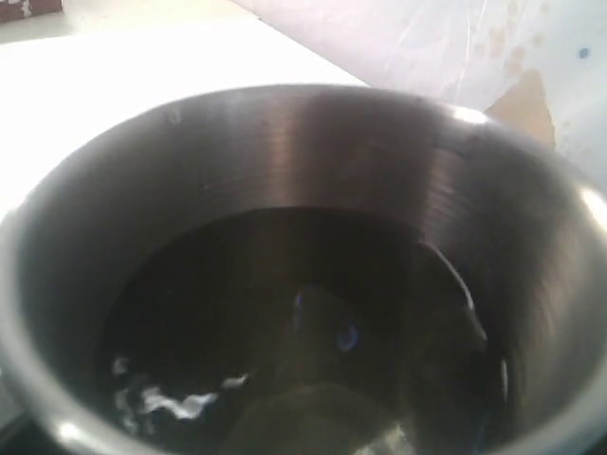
Query: For this image, determine the depth of the surface at (92, 118).
Result: 0.645 meters
Query: Could you work out the distance between the surface at (598, 49) and the surface at (410, 36)?
Result: 0.273 meters
Query: So how far away from us is the surface at (559, 100) in this picture?
Result: 0.560 meters
Query: Depth comparison between the surface at (344, 43) and the surface at (410, 36): which is farther?
Result: the surface at (344, 43)
Query: What's farther from the viewpoint: the surface at (120, 91) or the surface at (598, 49)?
Result: the surface at (120, 91)
Query: Give an estimate of the distance between the surface at (120, 91) and the surface at (54, 63).
Result: 0.141 meters
Query: Depth reading at the surface at (54, 63)?
Result: 0.759 meters
